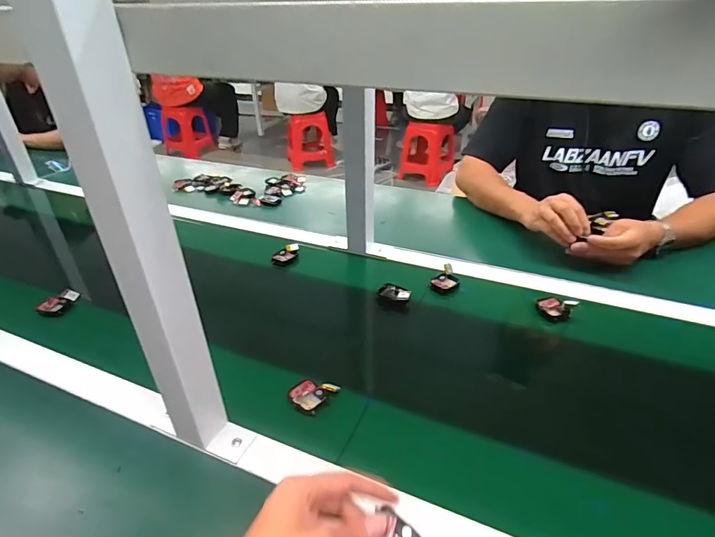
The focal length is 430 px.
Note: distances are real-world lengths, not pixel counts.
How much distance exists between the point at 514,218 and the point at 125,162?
72.2 centimetres

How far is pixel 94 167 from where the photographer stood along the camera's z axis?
292 millimetres

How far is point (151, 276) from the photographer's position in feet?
1.11

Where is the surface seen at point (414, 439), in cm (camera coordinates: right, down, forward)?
(6.4, 19.2, 47.9)

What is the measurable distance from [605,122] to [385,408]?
767 mm

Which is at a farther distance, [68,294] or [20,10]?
[68,294]

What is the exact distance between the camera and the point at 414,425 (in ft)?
1.60

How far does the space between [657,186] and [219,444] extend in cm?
98.1

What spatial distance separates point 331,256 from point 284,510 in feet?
1.75

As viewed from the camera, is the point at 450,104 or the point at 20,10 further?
the point at 450,104

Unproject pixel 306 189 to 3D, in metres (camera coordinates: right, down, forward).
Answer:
(-0.125, -0.195, 1.050)

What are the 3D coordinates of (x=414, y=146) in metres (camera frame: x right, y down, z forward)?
(0.385, -0.816, 2.855)

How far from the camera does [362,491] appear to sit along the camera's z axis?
0.34 m

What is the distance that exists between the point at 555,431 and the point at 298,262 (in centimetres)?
59.7

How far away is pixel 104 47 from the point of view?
269 millimetres

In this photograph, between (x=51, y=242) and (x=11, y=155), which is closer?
(x=11, y=155)

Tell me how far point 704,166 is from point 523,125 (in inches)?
13.90

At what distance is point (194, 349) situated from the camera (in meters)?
0.40

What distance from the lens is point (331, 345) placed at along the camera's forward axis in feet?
2.89

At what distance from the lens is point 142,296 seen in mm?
347

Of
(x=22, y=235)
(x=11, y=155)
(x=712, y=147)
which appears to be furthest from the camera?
(x=22, y=235)

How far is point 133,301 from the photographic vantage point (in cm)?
35.7

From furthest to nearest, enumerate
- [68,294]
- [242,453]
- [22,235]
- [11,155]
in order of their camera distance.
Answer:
[22,235] > [11,155] > [68,294] > [242,453]
